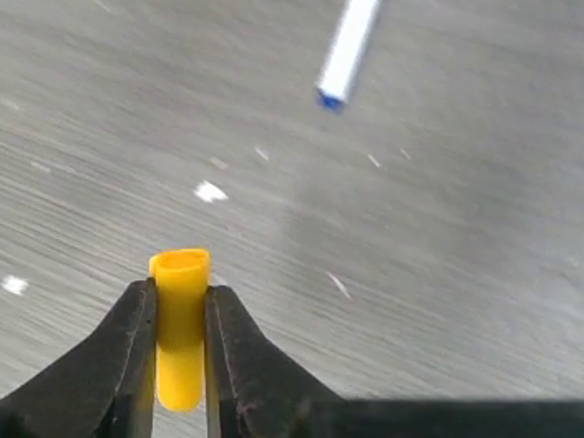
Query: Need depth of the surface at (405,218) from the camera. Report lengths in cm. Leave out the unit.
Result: 26.1
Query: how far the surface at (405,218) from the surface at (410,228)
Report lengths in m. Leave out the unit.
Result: 0.004
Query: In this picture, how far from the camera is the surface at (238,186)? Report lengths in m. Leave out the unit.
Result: 0.272
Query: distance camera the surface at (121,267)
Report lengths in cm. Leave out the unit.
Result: 28.3
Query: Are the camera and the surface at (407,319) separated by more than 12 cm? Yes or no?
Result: Yes.
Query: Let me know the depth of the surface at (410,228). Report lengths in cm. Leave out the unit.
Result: 26.1
